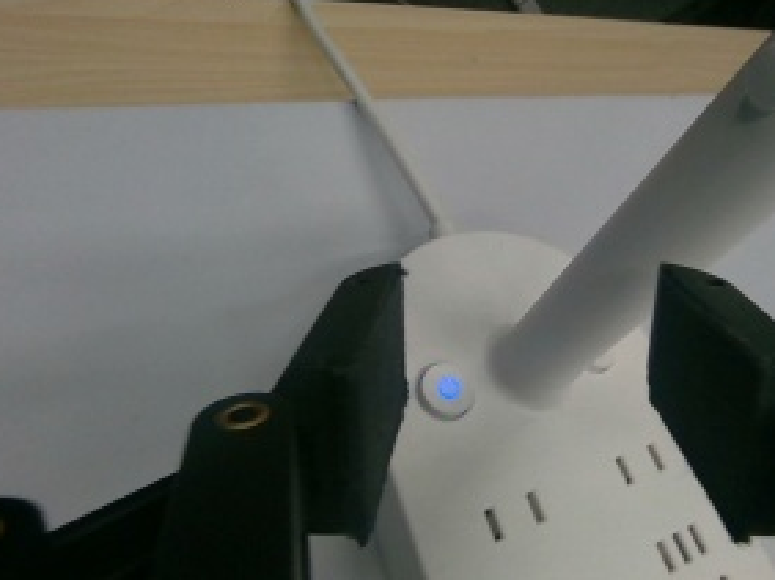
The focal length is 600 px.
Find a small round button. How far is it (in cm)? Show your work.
Pixel: (443, 388)
Edges: (423, 371), (464, 411)
Apparent span = sqrt((464 - 423)^2 + (411 - 371)^2) = 57 px
True span: about 1.5 cm
Depth = focal length * true span / apparent span = 600 * 1.5 / 57 = 15.8 cm
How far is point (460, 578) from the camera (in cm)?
13.8
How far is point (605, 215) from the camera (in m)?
0.27
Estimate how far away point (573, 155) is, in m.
0.29
